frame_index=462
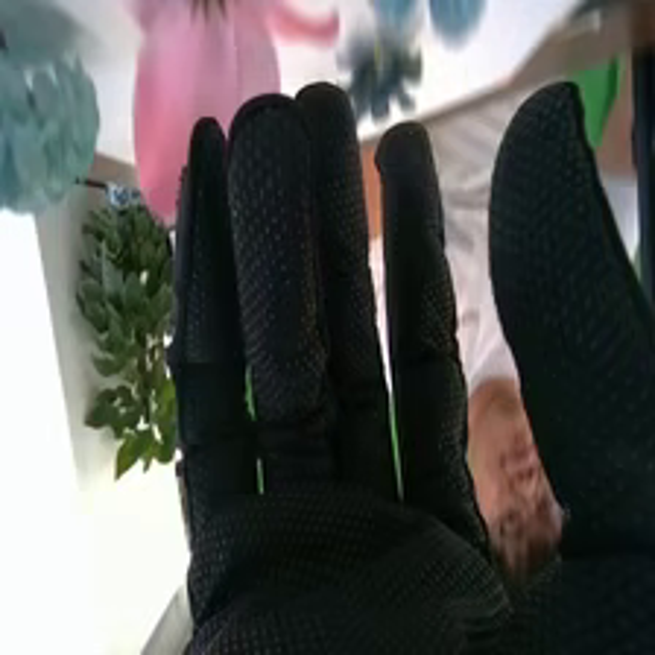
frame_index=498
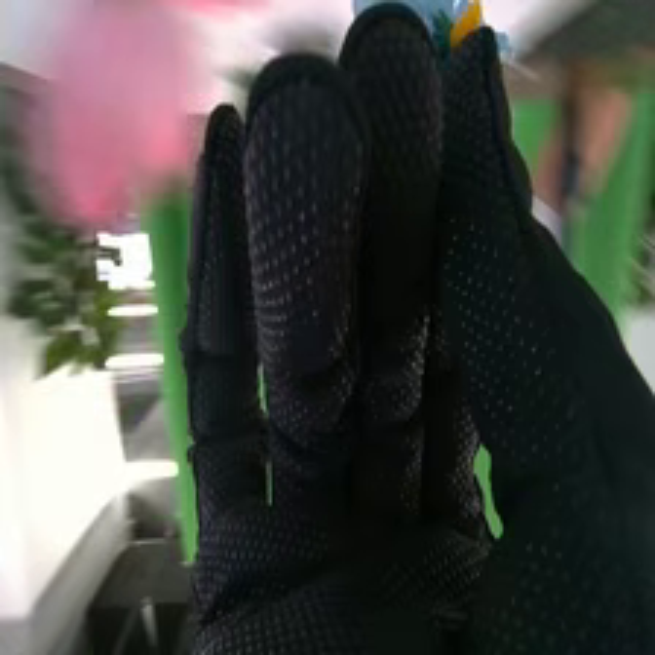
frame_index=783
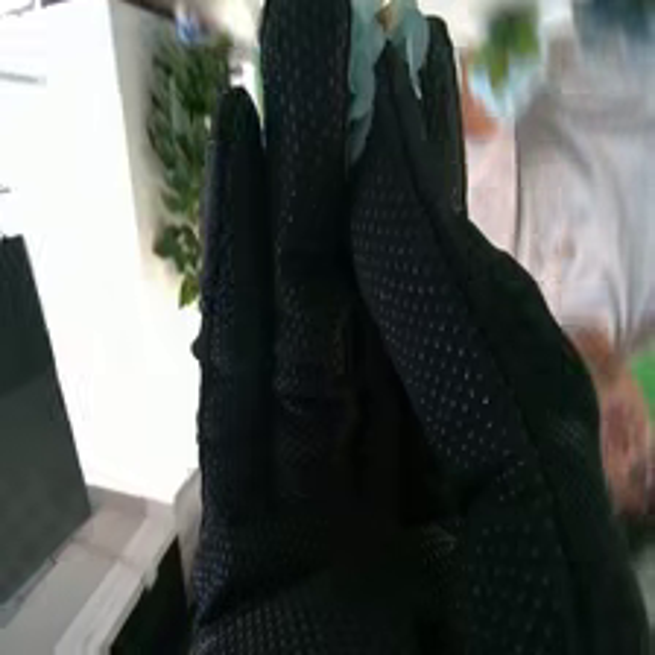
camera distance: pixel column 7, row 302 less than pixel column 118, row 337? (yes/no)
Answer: Yes.
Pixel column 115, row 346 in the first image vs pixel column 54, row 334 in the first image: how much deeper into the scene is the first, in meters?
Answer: 0.34
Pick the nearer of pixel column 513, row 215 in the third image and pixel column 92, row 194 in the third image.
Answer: pixel column 513, row 215 in the third image
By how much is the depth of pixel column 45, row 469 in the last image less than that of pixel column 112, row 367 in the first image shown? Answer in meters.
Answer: 1.83
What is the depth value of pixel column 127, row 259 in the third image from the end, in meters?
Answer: 2.44
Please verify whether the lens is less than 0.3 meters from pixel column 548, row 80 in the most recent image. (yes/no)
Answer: No.
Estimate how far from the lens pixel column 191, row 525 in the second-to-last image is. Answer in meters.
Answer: 1.44
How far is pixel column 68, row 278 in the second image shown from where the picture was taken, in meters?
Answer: 2.36
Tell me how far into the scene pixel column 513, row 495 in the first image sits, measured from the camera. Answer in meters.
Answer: 0.65
